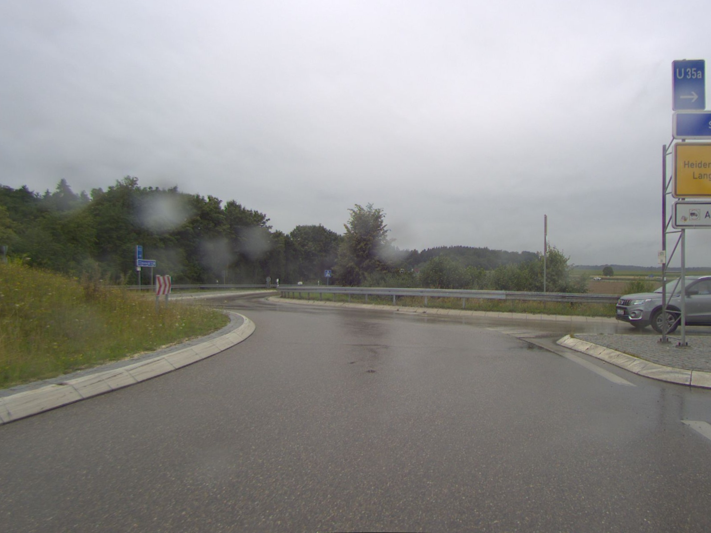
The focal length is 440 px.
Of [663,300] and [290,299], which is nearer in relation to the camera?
[663,300]

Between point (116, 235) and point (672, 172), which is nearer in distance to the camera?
point (672, 172)

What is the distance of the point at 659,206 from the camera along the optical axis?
27.1 feet

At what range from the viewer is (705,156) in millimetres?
7896

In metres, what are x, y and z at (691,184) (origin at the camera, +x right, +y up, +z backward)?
(6.37, 1.48, -7.94)

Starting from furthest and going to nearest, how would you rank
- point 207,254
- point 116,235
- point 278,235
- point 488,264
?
1. point 278,235
2. point 207,254
3. point 116,235
4. point 488,264

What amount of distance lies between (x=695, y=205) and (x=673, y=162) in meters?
0.89

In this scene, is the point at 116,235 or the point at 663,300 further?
the point at 116,235

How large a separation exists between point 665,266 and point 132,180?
178 ft

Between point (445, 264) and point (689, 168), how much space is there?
1601 cm

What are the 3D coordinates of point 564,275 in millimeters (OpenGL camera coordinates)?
(9887, -403, -20193)

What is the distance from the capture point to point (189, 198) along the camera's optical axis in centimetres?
5864

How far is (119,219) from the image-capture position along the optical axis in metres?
48.3

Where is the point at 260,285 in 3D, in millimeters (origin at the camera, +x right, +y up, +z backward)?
(-14115, -2732, -66548)

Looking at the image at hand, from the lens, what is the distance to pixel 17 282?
9.12 meters

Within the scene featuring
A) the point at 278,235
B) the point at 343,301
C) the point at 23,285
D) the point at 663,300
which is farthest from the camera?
the point at 278,235

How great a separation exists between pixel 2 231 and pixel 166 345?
126 ft

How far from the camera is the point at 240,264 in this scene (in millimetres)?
69542

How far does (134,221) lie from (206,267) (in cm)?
1213

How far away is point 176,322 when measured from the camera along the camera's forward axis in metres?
9.72

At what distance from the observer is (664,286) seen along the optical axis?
26.7 feet

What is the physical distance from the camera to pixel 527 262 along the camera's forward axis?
2168 centimetres

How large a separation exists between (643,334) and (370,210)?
2184 cm
